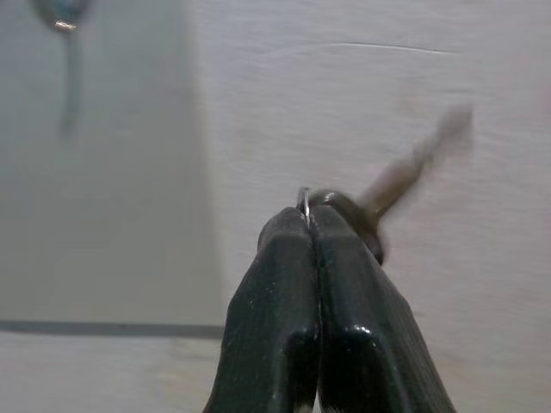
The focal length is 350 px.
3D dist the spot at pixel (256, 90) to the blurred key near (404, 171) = 6.7 centimeters
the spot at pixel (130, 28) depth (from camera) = 14.3 centimeters
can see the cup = false
